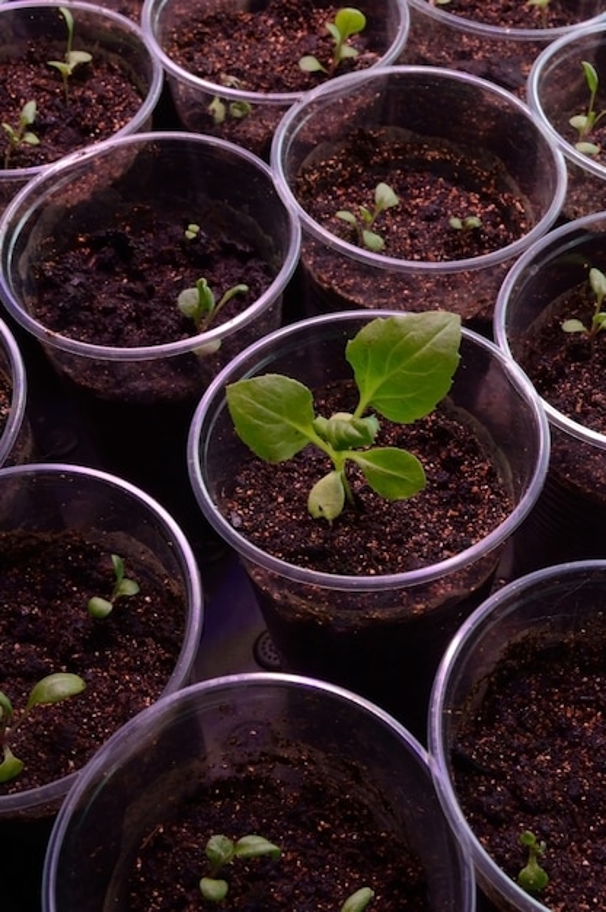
Input: What would you say the width of the broad oval leaf @ column 405, row 363 is?
Output: ~2.4 centimetres
Input: Depth to the small sprout @ column 345, row 439, please.
Output: ~33.1 centimetres
